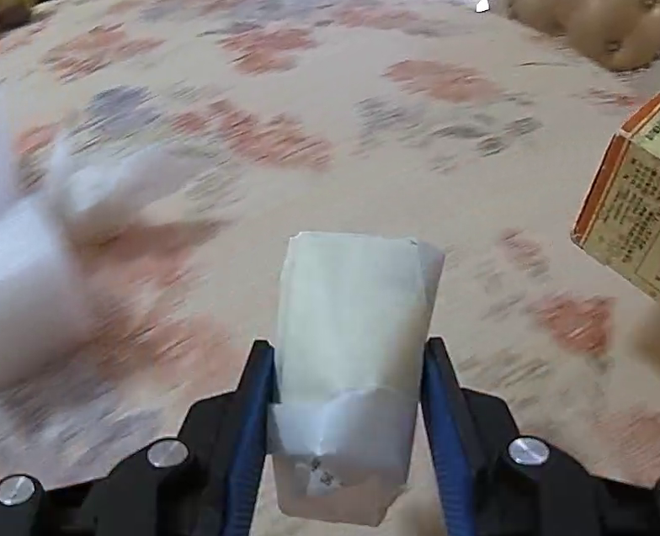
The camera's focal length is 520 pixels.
What's the depth to the spot at (204, 437)? -> about 8.8 cm
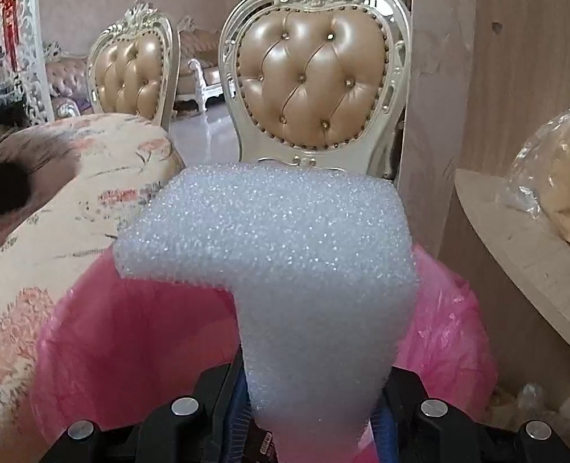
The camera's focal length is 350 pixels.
What's the depth to the spot at (191, 38)? -> about 421.0 cm
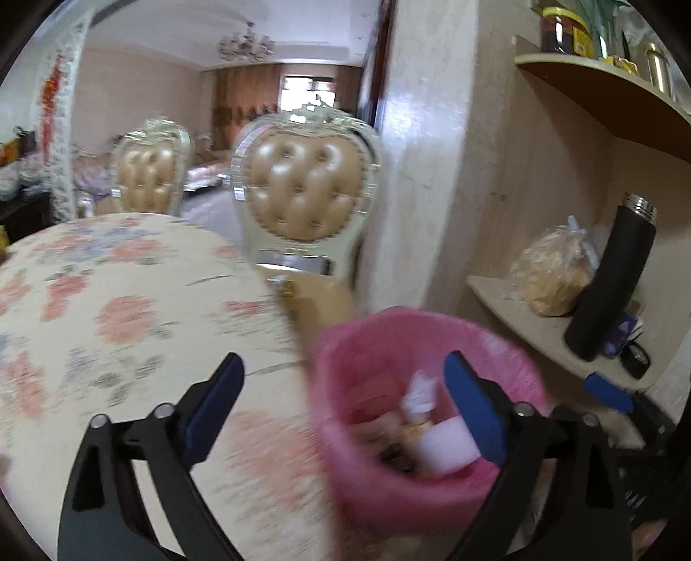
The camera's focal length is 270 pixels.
What's the depth to the spot at (266, 107)? -> about 420.7 cm
